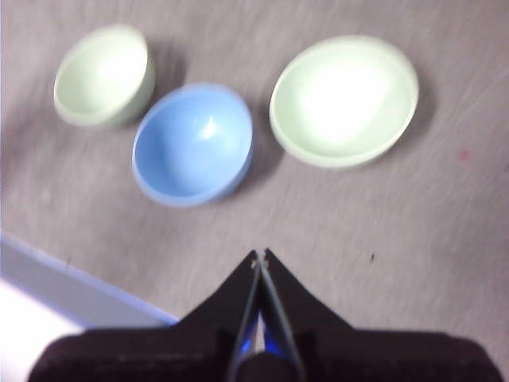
What translation of the gripper, in its own frame, lands the fingertips on the green bowl @ (343, 101)? Tell me briefly.
9.3cm right, 2.0cm up and 29.0cm forward in the hand's frame.
How far am I from the blue bowl @ (193, 141), measured at the fingertips? Tell me briefly.
Close to 32.5cm.
